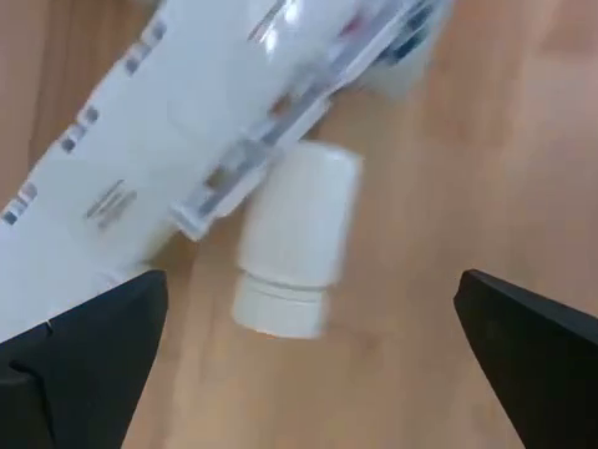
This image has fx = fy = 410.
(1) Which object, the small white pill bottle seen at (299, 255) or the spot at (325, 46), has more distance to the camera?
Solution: the small white pill bottle seen at (299, 255)
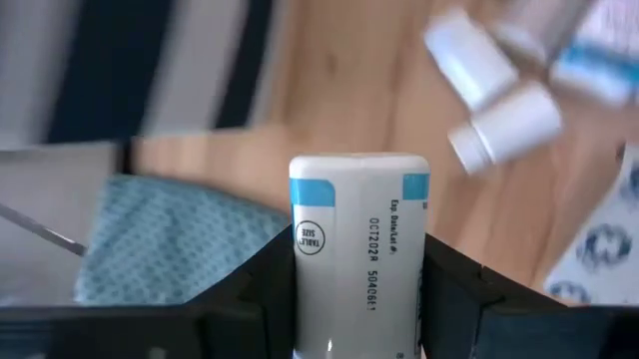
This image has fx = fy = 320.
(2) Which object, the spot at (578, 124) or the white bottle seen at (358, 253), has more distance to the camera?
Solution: the spot at (578, 124)
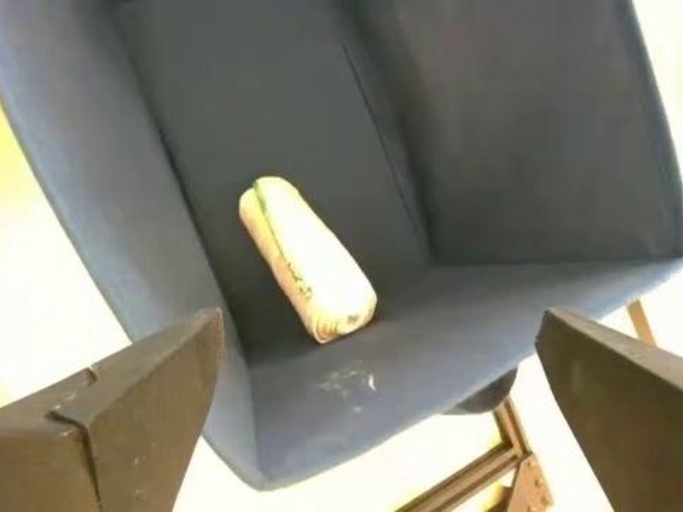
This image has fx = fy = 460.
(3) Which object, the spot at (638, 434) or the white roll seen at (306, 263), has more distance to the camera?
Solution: the white roll seen at (306, 263)
